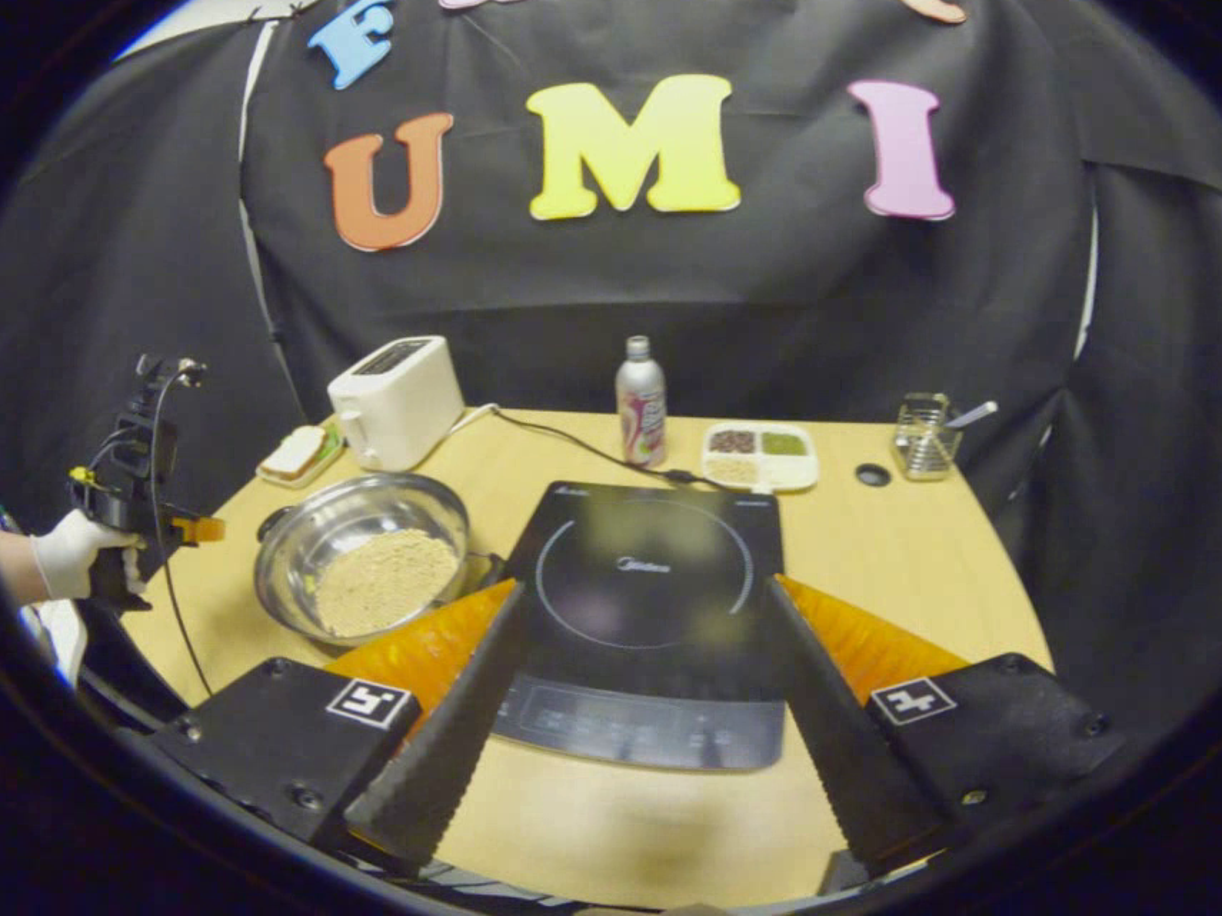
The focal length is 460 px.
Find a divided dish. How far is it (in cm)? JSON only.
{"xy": [761, 455], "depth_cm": 61.7}
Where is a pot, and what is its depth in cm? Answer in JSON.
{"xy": [349, 515], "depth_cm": 45.4}
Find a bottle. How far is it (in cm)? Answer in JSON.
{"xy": [639, 402], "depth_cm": 58.0}
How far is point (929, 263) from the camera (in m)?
0.608
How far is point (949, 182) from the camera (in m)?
0.524
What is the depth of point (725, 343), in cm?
77.3
